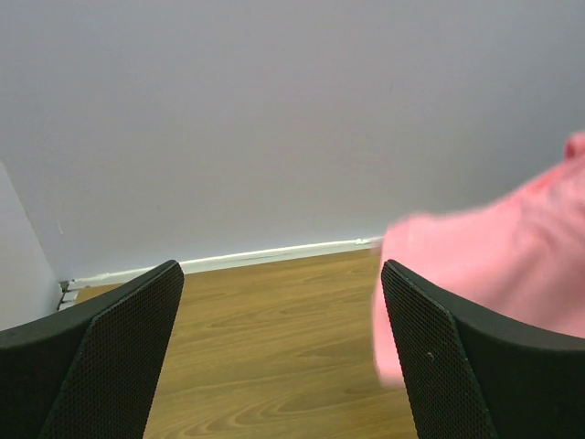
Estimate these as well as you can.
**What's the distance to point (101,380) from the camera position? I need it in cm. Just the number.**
8.9

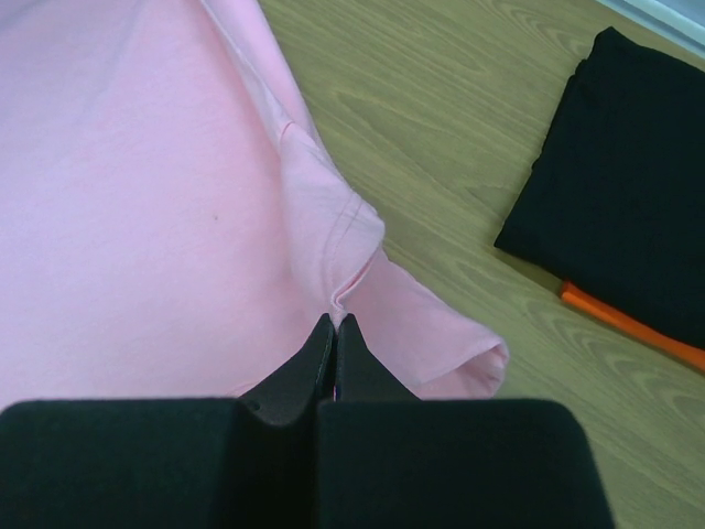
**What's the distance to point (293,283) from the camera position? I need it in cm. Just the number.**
31.1

